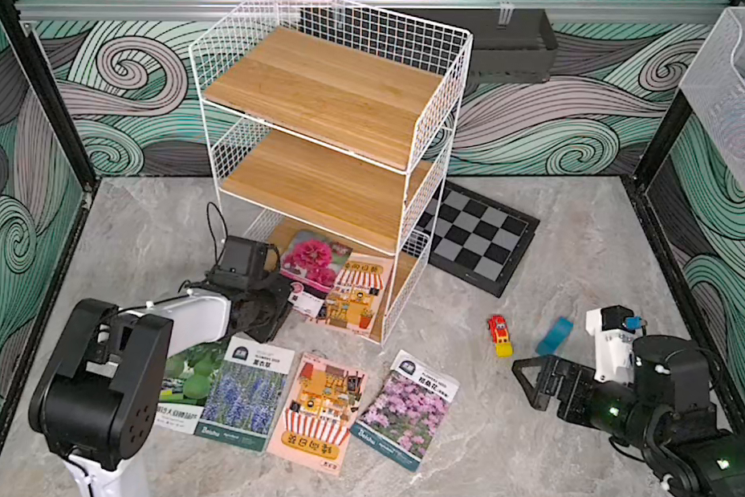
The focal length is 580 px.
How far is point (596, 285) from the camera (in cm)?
106.8
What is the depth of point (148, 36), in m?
1.035
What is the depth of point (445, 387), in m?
0.931
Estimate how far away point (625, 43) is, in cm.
104.1
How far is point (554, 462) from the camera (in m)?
0.860
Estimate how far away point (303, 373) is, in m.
0.945
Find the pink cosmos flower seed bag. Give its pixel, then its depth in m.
(405, 414), 0.901 m
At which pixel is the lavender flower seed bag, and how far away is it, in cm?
(244, 398), 92.5 cm
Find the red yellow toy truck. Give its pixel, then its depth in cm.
(498, 326), 98.0 cm
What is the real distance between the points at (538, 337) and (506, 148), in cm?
43.0
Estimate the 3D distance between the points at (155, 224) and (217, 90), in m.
0.476
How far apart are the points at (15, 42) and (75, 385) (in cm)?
74.8
